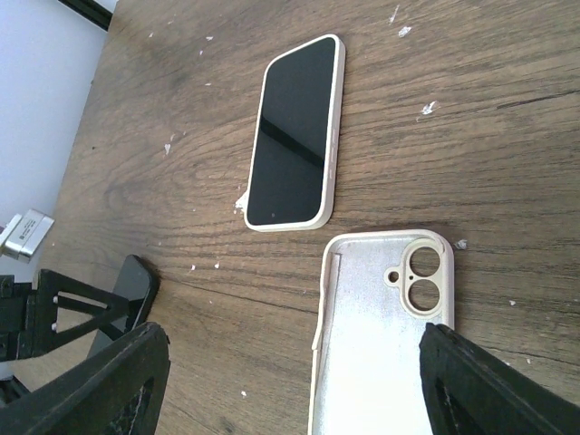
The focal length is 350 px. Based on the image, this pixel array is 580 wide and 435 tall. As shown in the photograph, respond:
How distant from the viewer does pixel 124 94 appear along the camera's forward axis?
545 millimetres

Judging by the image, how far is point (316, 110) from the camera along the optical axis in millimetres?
255

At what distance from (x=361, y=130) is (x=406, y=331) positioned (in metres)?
0.131

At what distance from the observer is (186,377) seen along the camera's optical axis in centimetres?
28.9

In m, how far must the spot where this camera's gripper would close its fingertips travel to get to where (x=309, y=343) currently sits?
0.137

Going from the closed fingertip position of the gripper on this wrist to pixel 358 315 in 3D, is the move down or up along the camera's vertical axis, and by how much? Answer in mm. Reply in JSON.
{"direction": "down", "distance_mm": 23}

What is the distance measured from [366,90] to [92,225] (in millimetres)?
421

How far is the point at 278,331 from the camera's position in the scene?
0.242 meters

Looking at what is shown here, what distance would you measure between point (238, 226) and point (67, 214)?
1.376ft

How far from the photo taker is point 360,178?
0.758 ft

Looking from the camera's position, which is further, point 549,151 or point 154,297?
point 154,297

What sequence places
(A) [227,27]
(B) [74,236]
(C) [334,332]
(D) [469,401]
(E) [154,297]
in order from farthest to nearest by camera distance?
(B) [74,236], (A) [227,27], (E) [154,297], (C) [334,332], (D) [469,401]

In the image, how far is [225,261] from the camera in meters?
0.295

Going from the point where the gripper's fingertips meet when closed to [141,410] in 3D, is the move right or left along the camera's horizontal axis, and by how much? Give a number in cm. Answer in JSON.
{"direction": "left", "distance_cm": 3.6}

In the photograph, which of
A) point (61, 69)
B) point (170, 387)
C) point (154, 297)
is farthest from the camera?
point (61, 69)

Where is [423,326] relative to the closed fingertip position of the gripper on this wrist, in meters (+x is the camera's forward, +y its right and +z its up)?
(0.086, 0.068, -0.022)

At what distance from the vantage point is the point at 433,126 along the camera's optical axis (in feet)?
0.682

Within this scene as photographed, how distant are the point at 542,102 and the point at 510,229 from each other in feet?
0.217

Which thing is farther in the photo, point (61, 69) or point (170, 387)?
point (61, 69)

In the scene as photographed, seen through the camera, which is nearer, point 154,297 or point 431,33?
point 431,33

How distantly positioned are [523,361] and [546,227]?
0.200ft

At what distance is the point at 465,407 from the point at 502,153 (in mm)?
148

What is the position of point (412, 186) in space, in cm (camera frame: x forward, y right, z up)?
(20.7, 7.3, 1.8)

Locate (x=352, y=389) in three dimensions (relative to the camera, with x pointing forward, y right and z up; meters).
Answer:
(0.198, 0.036, -0.097)

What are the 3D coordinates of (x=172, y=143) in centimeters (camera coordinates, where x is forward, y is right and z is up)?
(40.6, -13.3, 8.5)

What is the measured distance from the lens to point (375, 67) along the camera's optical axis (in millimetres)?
247

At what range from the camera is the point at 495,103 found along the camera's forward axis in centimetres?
18.8
